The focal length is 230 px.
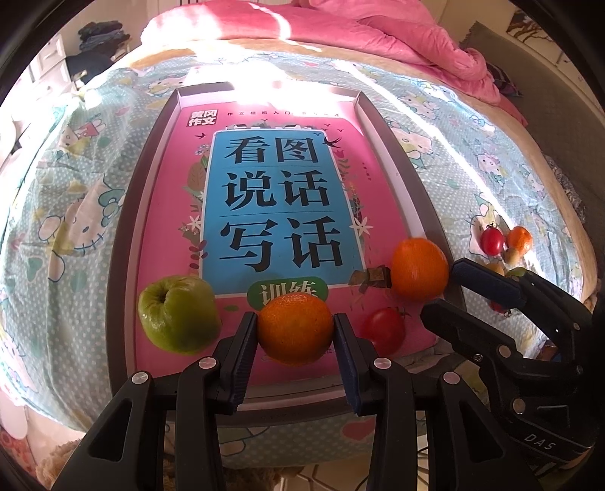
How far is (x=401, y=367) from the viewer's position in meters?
0.07

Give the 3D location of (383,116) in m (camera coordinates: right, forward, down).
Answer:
(0.123, 0.274, -0.205)

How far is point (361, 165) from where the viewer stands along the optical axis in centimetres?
20.4

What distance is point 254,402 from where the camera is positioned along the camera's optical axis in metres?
0.12

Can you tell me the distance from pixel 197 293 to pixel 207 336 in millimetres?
22

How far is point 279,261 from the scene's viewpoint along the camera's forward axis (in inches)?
6.02

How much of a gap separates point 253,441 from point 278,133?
0.26 meters

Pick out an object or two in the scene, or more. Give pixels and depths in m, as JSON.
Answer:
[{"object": "green apple", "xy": [178, 317], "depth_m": 0.086}, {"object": "grey tray", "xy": [125, 246], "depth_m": 0.122}, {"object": "orange", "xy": [295, 321], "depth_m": 0.102}, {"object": "red tomato", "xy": [384, 329], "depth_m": 0.129}]

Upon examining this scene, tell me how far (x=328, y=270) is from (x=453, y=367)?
0.11 meters

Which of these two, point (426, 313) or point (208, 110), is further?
point (208, 110)

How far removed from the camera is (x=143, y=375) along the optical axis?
0.204ft

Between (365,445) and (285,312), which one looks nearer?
(285,312)

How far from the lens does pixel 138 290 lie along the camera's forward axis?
0.423 ft

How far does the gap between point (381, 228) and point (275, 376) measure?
13.4 centimetres

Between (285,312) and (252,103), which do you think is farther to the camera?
(252,103)

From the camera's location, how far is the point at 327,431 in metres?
0.12

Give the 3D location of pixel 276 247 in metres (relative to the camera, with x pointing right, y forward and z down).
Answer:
(-0.014, 0.156, -0.008)

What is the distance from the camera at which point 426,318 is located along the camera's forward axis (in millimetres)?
106
